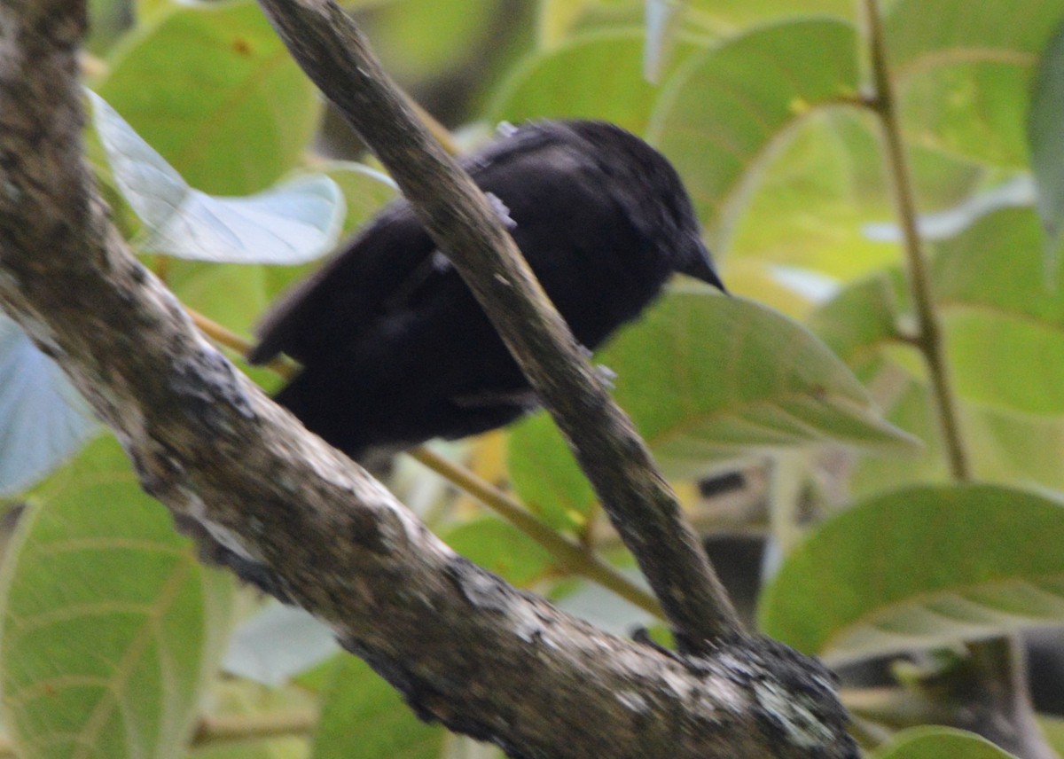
The true width of the green leaf at (708, 399) is 0.044 meters.
The true width of the thin twig at (254, 727) is 0.007 meters.
